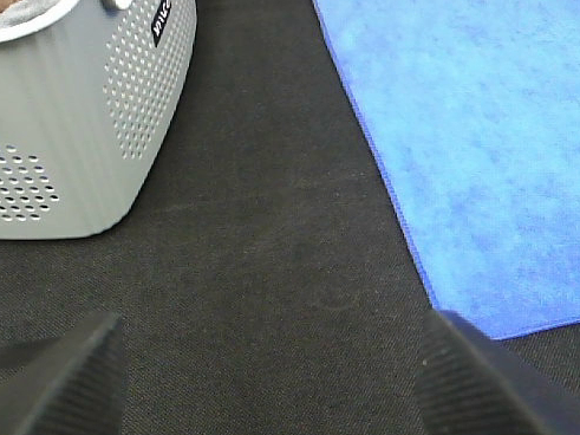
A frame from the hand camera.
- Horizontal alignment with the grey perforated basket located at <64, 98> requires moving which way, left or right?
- My answer: left.
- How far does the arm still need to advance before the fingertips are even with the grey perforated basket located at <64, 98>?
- Looks like 26.2 cm.
